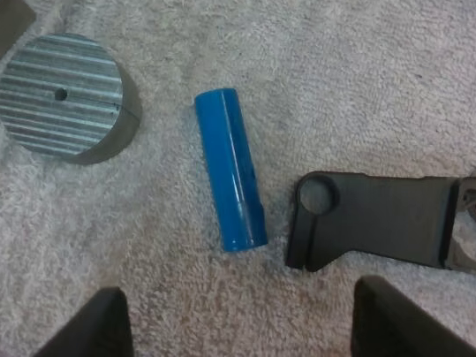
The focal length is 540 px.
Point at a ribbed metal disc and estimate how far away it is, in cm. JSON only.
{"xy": [59, 106], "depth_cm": 20.5}
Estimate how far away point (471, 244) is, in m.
0.214
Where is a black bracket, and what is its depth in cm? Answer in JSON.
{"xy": [379, 221], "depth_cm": 20.6}
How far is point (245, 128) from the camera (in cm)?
21.8
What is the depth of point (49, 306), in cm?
22.5
